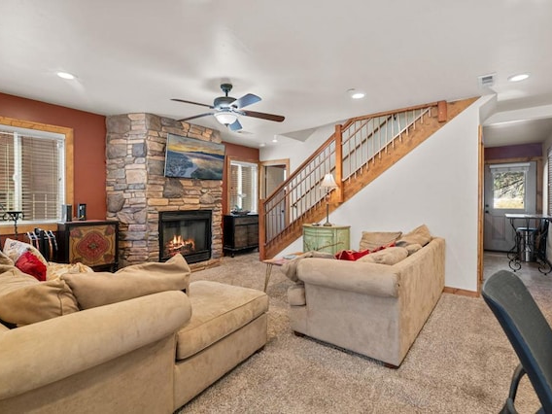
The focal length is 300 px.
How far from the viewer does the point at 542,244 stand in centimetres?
587

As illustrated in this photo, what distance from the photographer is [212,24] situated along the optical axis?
2306 mm

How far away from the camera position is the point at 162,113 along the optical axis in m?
4.57

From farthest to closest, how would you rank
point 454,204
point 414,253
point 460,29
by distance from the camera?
1. point 454,204
2. point 414,253
3. point 460,29

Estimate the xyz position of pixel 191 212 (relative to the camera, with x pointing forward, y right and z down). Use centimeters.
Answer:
(522, -145, 9)

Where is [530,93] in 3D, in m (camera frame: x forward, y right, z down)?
(3.66, 3.05, -1.36)

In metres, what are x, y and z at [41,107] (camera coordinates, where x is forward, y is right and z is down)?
(4.05, -3.15, -1.34)

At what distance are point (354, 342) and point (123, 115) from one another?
443 cm

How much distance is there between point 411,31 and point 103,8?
228 centimetres

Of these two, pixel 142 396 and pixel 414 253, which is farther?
pixel 414 253

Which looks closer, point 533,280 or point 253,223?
point 533,280

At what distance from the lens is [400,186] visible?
4356 mm

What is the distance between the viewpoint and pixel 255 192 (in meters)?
7.63

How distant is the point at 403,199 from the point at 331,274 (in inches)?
101

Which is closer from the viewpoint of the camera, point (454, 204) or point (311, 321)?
point (311, 321)

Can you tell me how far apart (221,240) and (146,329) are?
438 cm

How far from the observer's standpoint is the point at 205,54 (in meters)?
2.77

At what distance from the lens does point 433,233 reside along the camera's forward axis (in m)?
4.09

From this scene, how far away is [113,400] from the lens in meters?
1.34

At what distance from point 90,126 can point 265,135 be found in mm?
3069

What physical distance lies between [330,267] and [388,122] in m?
3.47

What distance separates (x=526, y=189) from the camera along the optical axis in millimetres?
6751

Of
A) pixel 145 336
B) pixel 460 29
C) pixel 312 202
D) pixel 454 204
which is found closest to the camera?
pixel 145 336
